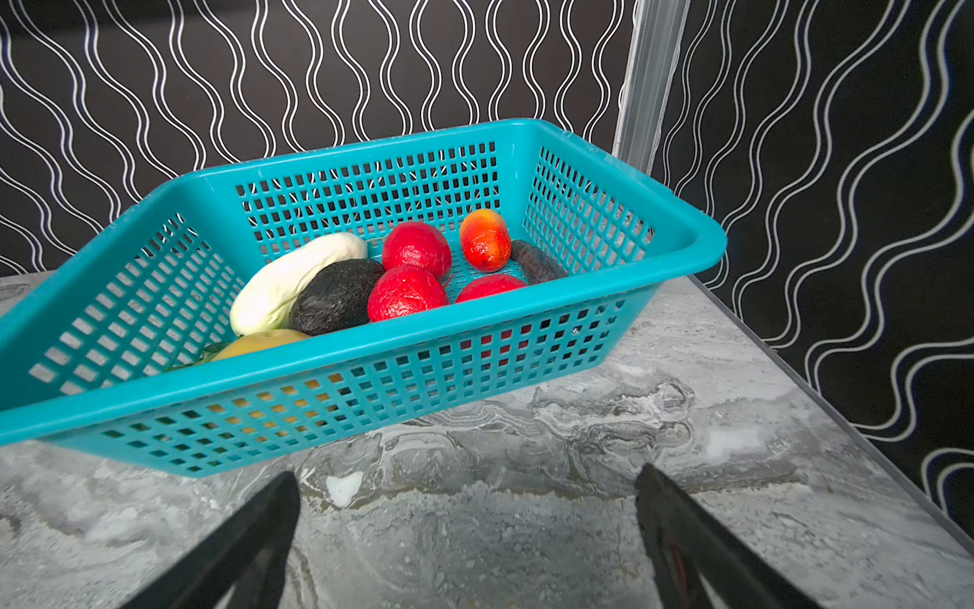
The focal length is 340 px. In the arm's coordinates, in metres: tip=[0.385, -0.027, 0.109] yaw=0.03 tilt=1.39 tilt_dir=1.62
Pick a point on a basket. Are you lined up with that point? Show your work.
Basket: pixel (435, 374)
Going straight down, the gripper lands at: (483, 601)
Offset right in the image ≈ -0.020 m
Offset up in the image ≈ 0.078 m
Image right, in the arm's axes = (cos(yaw), sin(yaw)) = (cos(0.03), sin(0.03)) = (1.000, 0.030)
Image up, in the arm's axes = (-sin(yaw), cos(yaw)) = (-0.030, 1.000)
Move = offset right · image right + offset up · image up = -0.020 · (1.000, 0.030) + 0.078 · (-0.030, 1.000) = (-0.022, 0.077) m
Target = tip + move = (0.385, -0.027) + (-0.022, 0.077) = (0.363, 0.050) m
Length of the move = √((-0.022)² + 0.077²) = 0.080 m
Lined up (within 0.02 m)? 0.080 ≥ 0.02, so no
